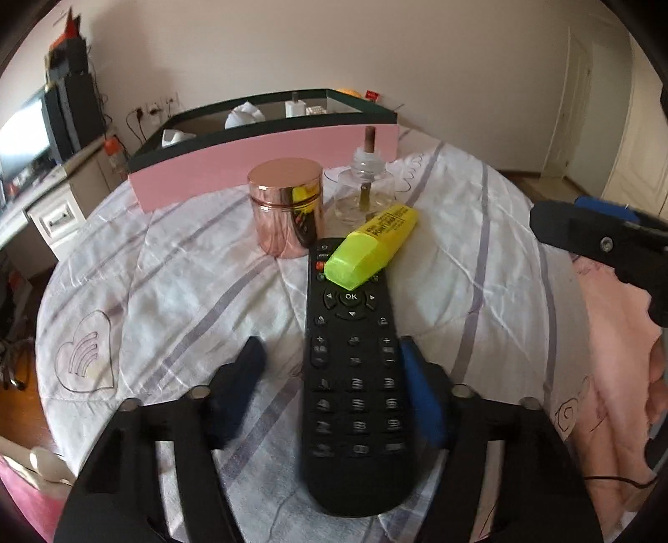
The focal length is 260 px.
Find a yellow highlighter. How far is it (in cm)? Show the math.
Location: (372, 247)
Opposite edges: (354, 230), (391, 260)
Size in the image = sqrt((391 - 354)**2 + (260 - 230)**2) = 48 px
Actual size ~ 2.6 cm
Depth = focal length * actual size / size in the image = 260 * 2.6 / 48 = 14.1 cm
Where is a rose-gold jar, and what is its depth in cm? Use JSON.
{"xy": [288, 209], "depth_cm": 14.0}
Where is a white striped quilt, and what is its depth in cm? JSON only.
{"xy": [175, 284], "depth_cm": 14.3}
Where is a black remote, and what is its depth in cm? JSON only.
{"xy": [353, 376], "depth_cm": 9.6}
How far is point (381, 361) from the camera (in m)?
0.10
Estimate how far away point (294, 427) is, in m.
0.09
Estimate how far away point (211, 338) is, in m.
0.12
